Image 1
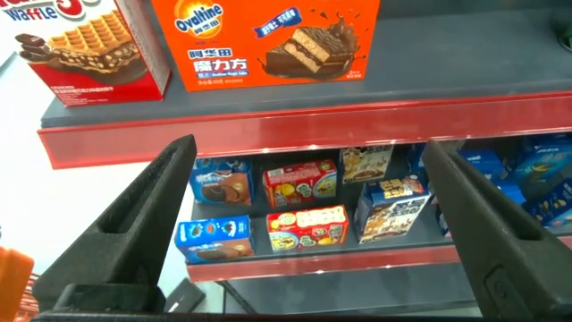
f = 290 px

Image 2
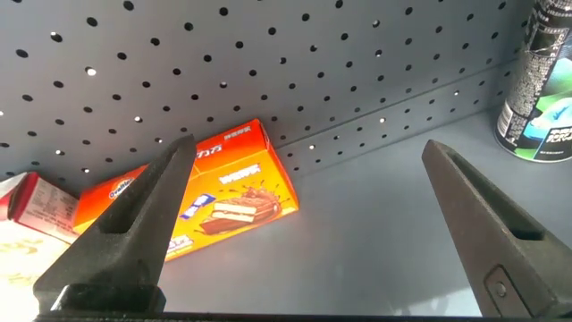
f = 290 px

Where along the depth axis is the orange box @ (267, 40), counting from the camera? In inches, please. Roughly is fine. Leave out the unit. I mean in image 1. 10
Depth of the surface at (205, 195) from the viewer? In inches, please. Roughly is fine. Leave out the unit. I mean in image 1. 27
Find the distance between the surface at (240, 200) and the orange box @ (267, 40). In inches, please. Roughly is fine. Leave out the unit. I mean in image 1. 19
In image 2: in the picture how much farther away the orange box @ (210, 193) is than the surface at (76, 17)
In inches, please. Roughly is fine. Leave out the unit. 3
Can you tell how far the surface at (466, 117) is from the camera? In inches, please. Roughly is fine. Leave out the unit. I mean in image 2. 12
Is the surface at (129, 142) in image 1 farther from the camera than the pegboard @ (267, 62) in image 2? yes
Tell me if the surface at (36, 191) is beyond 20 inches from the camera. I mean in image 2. no
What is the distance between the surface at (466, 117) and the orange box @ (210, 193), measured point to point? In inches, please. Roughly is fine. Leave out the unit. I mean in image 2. 11
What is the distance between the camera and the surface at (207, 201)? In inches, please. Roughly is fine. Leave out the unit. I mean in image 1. 27
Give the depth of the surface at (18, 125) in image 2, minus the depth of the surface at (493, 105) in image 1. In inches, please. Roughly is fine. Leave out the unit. -2
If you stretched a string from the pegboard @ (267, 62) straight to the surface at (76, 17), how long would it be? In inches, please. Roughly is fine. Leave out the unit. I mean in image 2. 5
